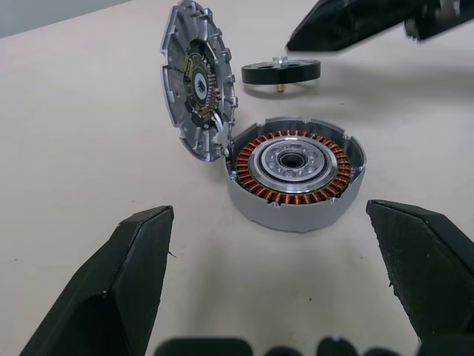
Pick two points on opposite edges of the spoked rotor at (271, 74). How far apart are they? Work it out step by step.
Real span: about 7.2 cm
Edges: (241, 74), (320, 74)
Span in pixels = 320 - 241 = 79 px
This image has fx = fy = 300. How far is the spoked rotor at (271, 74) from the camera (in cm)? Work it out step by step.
Depth = focal length * real span / span in pixels = 300 * 7.2 / 79 = 27.3 cm
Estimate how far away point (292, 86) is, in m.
0.28
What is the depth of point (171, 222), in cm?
10.5
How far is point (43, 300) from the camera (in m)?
0.14
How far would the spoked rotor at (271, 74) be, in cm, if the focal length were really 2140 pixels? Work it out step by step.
Depth = focal length * real span / span in pixels = 2140 * 7.2 / 79 = 195.0 cm
